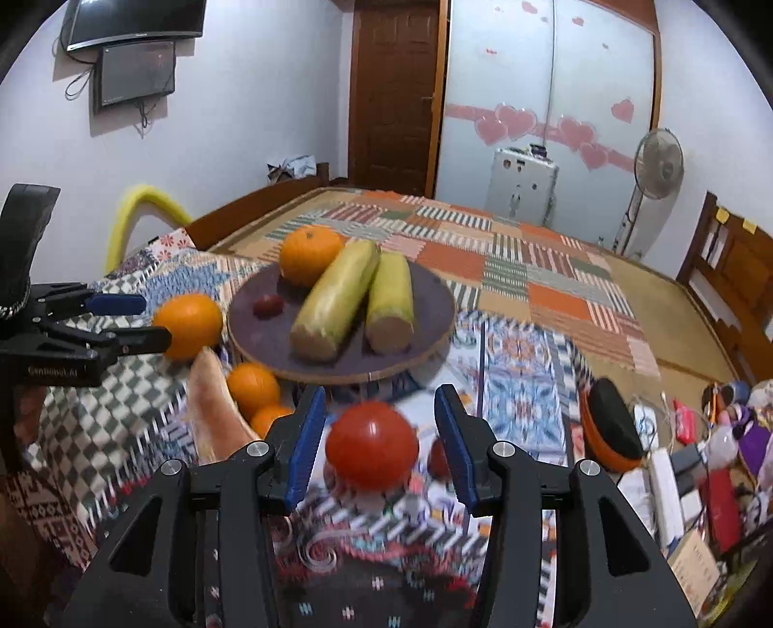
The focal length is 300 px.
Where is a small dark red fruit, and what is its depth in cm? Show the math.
Pixel: (269, 306)
Edge pixels: (252, 308), (284, 304)
Size in the image = √((284 - 252)² + (308 - 304)²) = 32 px
Real size ≈ 2.8 cm
Distance from the camera = focal length × real size / size in the image = 300 × 2.8 / 32 = 26.2 cm
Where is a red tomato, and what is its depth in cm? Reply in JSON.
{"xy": [371, 448], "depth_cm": 12.8}
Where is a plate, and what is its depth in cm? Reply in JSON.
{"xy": [261, 341], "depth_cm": 21.8}
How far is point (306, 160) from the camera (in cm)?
176.9
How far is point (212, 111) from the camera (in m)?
1.110
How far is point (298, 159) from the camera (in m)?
1.733
